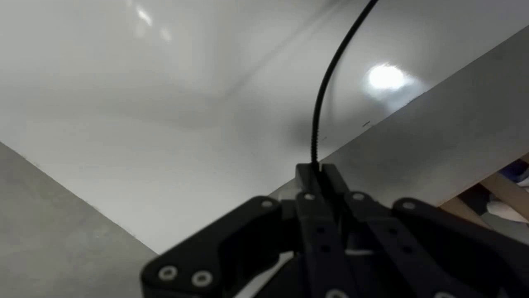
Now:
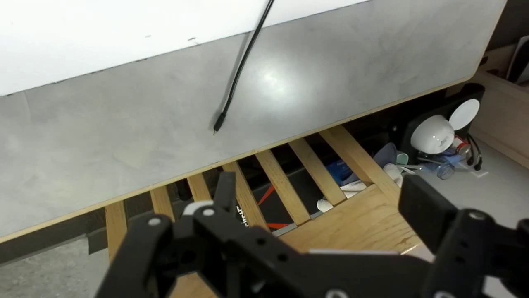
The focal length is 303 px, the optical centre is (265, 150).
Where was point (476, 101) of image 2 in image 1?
out of view
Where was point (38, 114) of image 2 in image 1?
hidden
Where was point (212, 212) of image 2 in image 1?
on the gripper
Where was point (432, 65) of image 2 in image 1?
out of view
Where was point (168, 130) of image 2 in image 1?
hidden
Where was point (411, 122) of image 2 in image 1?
out of view
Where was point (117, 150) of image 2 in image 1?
hidden
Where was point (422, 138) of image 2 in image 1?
out of view
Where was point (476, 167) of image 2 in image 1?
out of view
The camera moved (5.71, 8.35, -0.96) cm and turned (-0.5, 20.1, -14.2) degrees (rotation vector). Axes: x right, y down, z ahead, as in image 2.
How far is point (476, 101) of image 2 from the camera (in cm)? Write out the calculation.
Same point in image 1: out of view, so can't triangulate
Estimated depth ≈ 120.4 cm
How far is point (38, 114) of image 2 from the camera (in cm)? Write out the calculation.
Same point in image 1: hidden, so can't triangulate
Estimated depth ≈ 25.1 cm
